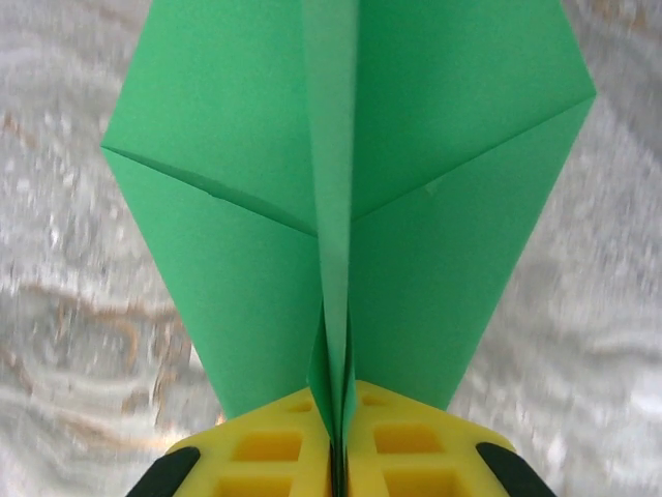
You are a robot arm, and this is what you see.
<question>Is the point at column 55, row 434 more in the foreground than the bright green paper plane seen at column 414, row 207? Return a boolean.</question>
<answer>false</answer>
